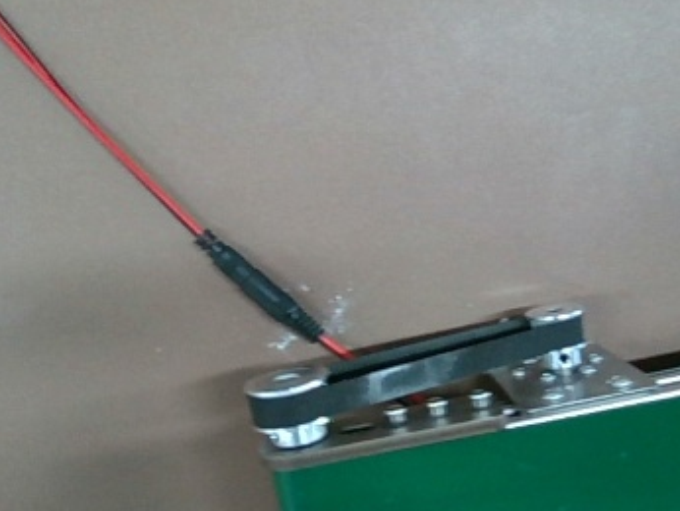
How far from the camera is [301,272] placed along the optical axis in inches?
11.97

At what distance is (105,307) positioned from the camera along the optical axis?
0.993 ft

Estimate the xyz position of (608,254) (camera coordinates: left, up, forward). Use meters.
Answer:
(-0.111, 0.001, 0.308)

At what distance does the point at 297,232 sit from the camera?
11.89 inches

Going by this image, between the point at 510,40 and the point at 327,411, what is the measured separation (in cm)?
15.8

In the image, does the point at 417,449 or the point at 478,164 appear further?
the point at 478,164

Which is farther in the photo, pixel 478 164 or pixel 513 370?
pixel 478 164

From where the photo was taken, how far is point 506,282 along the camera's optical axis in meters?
0.307

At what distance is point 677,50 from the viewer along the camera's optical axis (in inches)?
11.79

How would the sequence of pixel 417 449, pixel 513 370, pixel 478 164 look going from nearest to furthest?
1. pixel 417 449
2. pixel 513 370
3. pixel 478 164

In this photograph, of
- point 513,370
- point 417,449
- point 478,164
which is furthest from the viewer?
point 478,164

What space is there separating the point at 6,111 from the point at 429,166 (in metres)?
0.155

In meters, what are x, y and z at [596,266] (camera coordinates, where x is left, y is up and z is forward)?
(-0.106, -0.004, 0.309)

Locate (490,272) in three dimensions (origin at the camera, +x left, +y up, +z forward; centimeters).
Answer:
(-6.1, -0.7, 30.7)

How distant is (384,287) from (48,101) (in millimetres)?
141

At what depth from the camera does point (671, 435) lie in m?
0.246

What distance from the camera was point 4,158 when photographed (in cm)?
29.4

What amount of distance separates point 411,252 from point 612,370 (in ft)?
0.295

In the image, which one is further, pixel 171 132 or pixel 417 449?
pixel 171 132

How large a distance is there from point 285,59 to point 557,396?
15.7cm

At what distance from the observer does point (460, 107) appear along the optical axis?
299 millimetres

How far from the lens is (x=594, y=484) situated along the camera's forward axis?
0.248m

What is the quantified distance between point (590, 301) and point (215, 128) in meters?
0.165
